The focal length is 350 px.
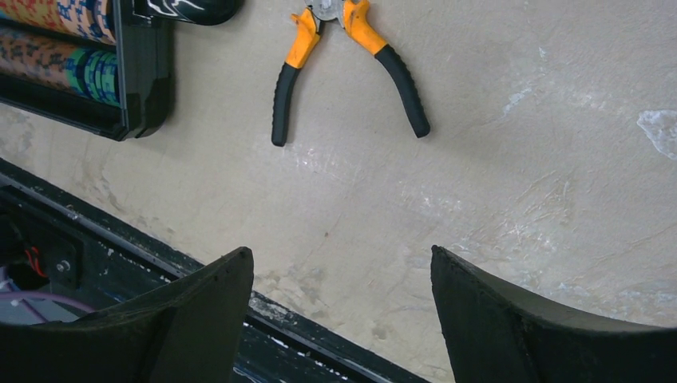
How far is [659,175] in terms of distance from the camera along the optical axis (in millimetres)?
197

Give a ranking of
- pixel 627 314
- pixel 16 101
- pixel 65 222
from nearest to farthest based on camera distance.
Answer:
pixel 627 314 → pixel 16 101 → pixel 65 222

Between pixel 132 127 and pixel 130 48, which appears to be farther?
pixel 132 127

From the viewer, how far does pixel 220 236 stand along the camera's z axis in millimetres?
321

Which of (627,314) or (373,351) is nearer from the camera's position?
(627,314)

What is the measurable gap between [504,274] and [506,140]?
96 mm

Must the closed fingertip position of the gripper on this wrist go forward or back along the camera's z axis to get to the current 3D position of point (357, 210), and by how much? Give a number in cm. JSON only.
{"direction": "forward", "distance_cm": 11.8}

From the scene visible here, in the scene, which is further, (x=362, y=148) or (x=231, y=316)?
(x=362, y=148)

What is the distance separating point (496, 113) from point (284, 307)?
24.3cm

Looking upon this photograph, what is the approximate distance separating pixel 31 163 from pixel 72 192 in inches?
2.32

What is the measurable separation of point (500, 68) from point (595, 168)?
0.274ft

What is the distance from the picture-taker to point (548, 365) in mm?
62

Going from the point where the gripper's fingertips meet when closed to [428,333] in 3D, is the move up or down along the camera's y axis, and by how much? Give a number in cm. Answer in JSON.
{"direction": "down", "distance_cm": 8.5}

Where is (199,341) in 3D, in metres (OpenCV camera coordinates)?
(-0.039, 0.039, 0.092)

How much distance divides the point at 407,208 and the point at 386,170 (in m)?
0.032

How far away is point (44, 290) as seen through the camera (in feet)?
1.446

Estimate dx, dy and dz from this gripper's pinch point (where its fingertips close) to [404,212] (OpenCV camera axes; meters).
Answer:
(0.045, -0.014, 0.106)

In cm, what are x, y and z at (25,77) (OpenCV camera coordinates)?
(-25.6, -9.5, 27.5)

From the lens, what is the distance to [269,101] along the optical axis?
0.854 ft

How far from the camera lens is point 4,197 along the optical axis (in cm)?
40.3

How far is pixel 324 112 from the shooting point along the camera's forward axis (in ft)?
0.819

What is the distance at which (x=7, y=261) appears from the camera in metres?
0.388

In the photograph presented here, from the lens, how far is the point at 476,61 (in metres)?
0.208

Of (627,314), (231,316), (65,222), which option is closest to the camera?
(231,316)

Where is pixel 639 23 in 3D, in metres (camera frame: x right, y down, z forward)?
(0.153, -0.090, 0.178)

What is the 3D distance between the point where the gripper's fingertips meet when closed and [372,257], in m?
0.131

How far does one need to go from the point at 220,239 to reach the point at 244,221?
0.119 ft
